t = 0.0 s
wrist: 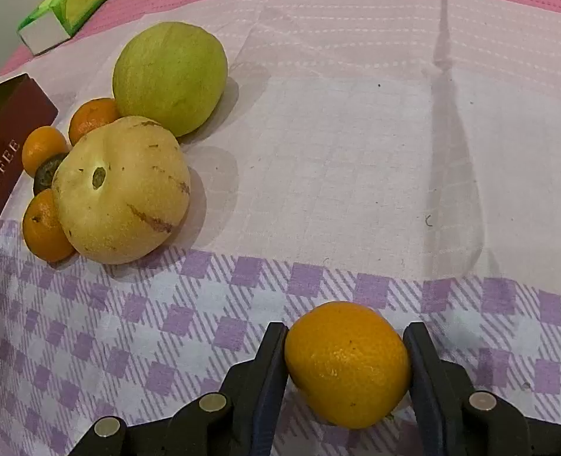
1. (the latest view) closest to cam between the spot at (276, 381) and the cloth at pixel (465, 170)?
the spot at (276, 381)
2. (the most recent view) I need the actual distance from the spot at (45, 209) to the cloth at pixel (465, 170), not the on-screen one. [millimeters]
around 204 mm
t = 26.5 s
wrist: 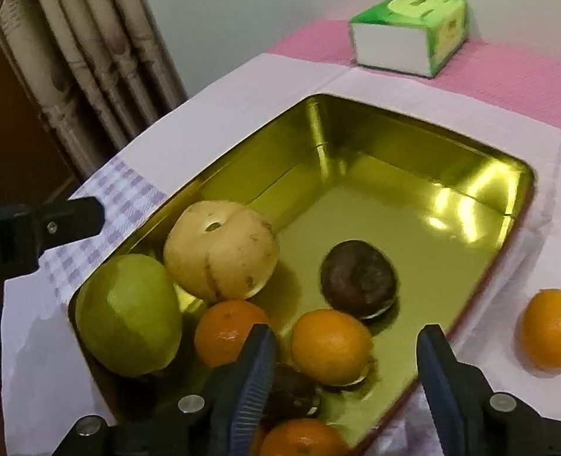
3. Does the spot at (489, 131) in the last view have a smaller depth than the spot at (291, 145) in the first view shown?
no
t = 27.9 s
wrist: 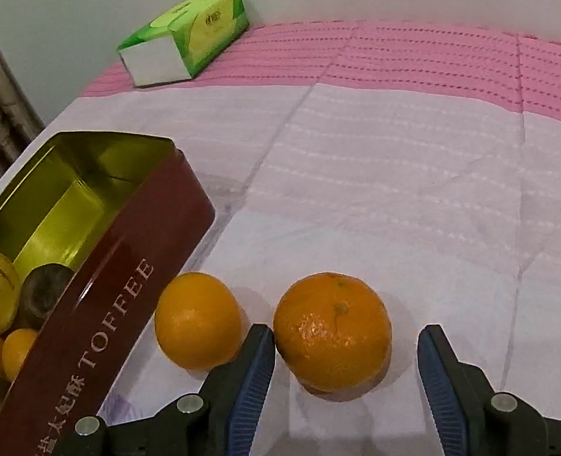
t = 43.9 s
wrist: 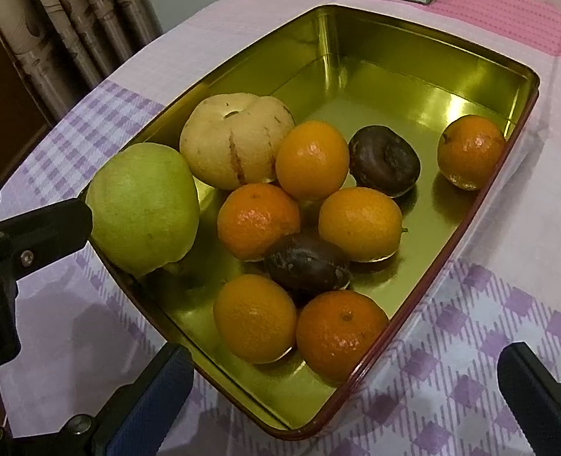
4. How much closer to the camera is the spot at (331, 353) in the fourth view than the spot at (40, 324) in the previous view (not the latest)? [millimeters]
33 mm
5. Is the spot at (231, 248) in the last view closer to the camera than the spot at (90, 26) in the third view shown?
yes
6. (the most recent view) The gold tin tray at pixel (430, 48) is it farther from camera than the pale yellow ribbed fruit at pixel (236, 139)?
yes
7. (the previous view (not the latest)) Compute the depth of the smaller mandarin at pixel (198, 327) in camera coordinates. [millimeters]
around 128 mm
